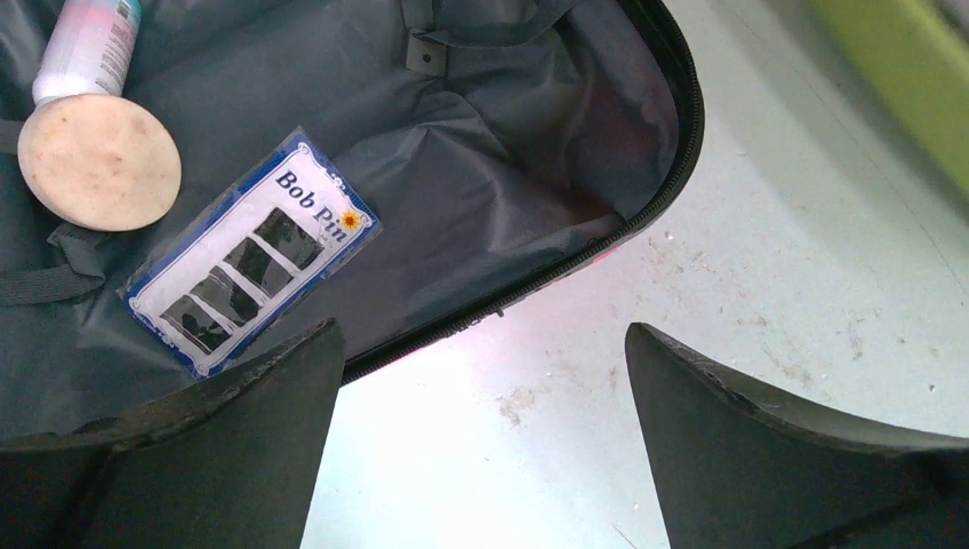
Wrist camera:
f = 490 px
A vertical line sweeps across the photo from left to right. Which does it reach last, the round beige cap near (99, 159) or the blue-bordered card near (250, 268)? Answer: The blue-bordered card.
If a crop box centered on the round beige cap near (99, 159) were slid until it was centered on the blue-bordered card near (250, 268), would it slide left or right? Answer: Right.
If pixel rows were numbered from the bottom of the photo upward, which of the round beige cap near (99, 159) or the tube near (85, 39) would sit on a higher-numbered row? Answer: The tube.
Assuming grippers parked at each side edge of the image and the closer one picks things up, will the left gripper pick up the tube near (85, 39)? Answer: Yes.
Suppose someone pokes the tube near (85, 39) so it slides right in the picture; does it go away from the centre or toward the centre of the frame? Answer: Toward the centre.
